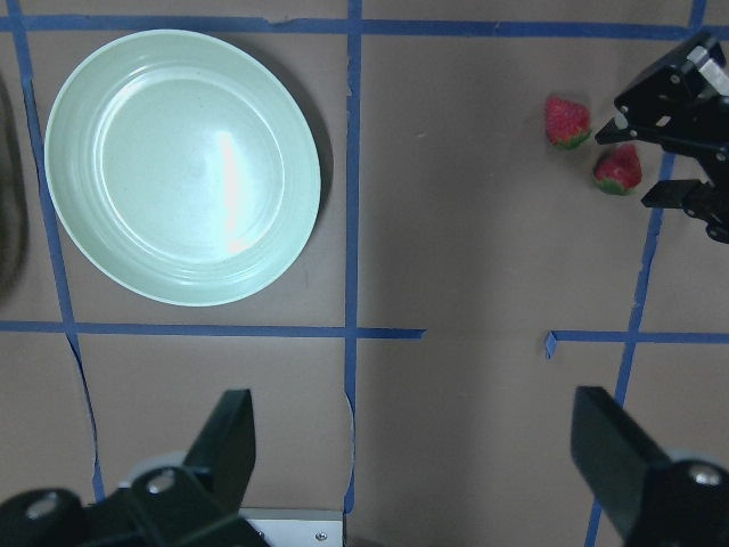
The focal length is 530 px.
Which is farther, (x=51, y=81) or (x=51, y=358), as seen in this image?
(x=51, y=358)

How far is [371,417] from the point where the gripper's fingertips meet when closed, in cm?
33.5

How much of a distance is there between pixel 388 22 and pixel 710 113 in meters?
0.212

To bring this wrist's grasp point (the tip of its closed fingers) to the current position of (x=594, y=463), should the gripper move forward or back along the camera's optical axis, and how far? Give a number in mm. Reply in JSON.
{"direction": "back", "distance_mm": 29}

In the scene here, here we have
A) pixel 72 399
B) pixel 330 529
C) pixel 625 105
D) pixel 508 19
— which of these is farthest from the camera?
pixel 330 529

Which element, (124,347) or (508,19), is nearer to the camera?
(508,19)

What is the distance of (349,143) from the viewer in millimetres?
400

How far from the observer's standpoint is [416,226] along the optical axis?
42.1 cm

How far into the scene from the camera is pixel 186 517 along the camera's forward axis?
0.284 feet

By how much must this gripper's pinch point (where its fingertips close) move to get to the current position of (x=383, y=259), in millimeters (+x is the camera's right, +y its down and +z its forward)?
(-3, -49, 271)

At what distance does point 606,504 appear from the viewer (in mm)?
124

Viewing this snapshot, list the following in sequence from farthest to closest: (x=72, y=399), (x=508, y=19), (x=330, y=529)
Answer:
(x=330, y=529) → (x=72, y=399) → (x=508, y=19)

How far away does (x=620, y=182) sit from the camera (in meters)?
0.385

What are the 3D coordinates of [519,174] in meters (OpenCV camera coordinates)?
(0.112, -0.074, 0.408)

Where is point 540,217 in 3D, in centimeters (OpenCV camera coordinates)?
(13.1, -4.3, 41.8)

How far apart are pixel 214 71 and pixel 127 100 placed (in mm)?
69

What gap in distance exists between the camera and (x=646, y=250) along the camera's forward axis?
0.427 metres

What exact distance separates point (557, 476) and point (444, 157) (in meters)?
0.320

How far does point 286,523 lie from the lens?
20.02 inches

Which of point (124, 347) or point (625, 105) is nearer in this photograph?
point (625, 105)

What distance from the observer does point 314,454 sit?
1.625ft

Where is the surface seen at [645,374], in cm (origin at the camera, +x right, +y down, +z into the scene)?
(23.7, 8.9, 46.4)

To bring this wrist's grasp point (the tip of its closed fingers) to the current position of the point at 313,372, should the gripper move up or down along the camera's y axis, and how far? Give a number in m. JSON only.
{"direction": "down", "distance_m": 0.049}

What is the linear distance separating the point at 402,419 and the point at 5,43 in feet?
1.403

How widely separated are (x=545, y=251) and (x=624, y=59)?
149 mm

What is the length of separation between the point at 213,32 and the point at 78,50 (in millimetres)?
99

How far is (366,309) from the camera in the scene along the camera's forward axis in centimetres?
44.5
